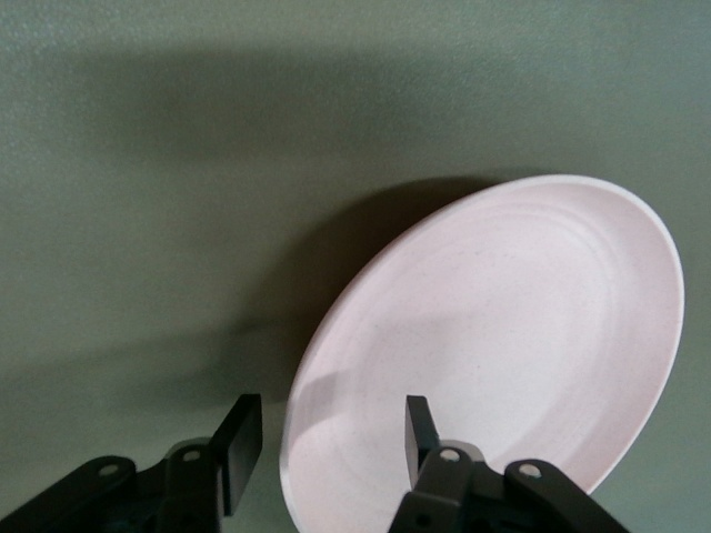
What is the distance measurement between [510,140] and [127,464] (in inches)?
6.63

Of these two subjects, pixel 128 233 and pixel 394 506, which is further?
pixel 394 506

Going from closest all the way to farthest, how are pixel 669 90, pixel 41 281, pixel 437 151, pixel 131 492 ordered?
pixel 131 492 < pixel 41 281 < pixel 437 151 < pixel 669 90

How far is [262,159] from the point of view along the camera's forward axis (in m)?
0.14

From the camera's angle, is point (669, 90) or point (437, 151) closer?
point (437, 151)

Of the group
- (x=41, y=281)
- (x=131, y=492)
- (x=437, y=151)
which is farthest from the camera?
(x=437, y=151)

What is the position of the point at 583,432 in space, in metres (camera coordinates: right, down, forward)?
(0.124, 0.089, 0.235)

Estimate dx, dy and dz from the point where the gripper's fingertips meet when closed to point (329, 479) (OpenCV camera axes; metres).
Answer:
(-0.002, 0.027, 0.020)

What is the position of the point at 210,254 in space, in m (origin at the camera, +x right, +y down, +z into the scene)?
(-0.051, -0.006, 0.147)

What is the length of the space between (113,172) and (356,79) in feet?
0.27

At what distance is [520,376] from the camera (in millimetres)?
216

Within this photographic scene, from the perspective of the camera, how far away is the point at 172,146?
13.2 centimetres

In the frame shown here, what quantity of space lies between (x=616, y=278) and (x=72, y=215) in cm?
22.5

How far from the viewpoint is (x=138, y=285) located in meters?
0.14

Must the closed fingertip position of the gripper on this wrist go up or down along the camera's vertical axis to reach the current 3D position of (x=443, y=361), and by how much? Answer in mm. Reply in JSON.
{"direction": "up", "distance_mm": 21}

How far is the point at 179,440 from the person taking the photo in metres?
0.17

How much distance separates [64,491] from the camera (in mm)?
99

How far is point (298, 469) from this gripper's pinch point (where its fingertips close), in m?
0.02

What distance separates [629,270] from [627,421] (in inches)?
3.40

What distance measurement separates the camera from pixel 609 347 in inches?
8.82

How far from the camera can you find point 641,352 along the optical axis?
0.22 meters

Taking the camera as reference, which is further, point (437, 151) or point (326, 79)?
point (437, 151)

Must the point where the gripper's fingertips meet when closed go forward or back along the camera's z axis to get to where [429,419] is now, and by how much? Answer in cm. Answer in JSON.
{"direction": "back", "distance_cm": 2.5}

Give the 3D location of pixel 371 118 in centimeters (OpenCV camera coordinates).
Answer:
(0.4, -5.3, 14.9)

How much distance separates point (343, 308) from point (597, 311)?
144 millimetres

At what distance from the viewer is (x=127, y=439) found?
16.1cm

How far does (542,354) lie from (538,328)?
17 mm
